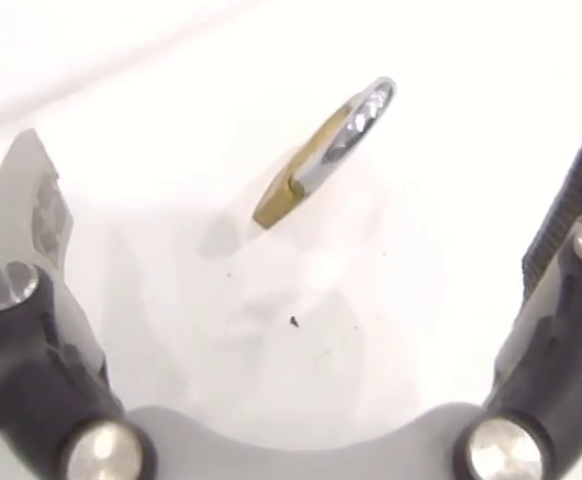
Query: From where this photo was taken, how far away is the point at (153, 41)? Tell me briefly.
Result: Roughly 18.8 cm.
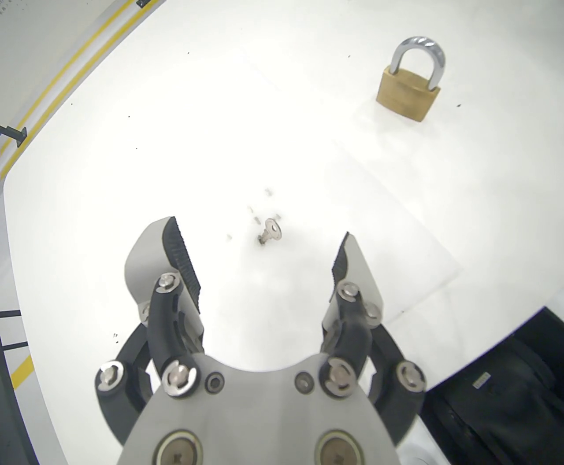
Query: From where this photo was taken, how far away is the white table at (133, 175)? Tell me briefly.
Result: Roughly 26.0 cm.
